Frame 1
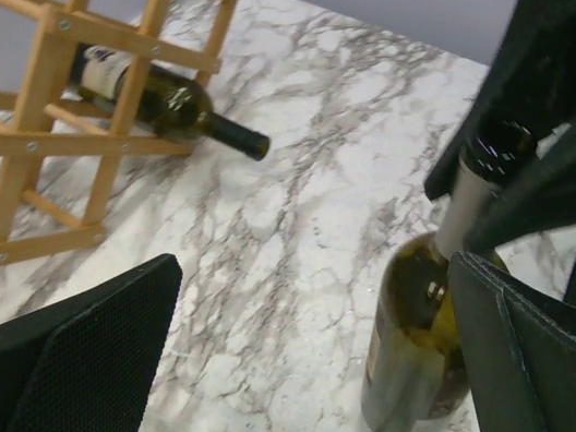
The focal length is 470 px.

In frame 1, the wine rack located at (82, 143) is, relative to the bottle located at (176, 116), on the left.
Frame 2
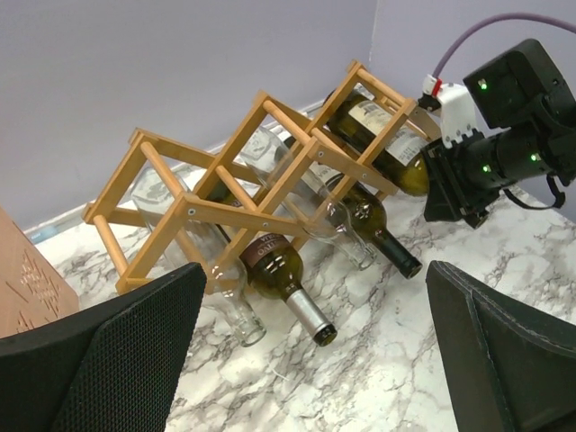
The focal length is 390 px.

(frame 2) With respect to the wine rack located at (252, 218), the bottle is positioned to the right in the frame.
